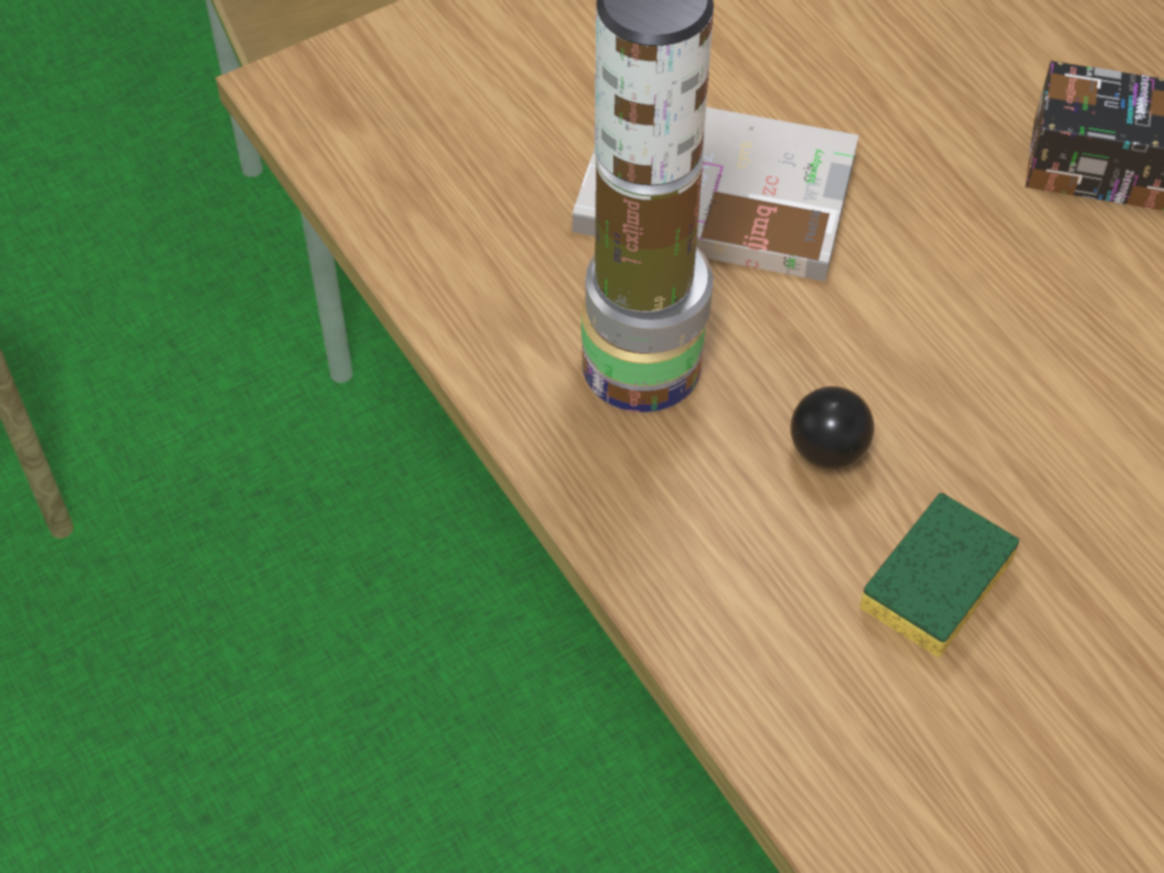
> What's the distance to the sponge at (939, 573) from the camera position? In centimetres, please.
About 122 cm.
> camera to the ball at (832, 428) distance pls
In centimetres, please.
About 125 cm.
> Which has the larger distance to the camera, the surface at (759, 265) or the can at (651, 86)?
The surface at (759, 265).
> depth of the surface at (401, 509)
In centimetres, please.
About 228 cm.
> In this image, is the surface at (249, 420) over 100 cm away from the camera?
Yes.
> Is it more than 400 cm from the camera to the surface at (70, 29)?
No.
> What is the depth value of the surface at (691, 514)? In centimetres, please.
About 128 cm.
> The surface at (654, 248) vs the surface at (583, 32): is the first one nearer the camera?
Yes.
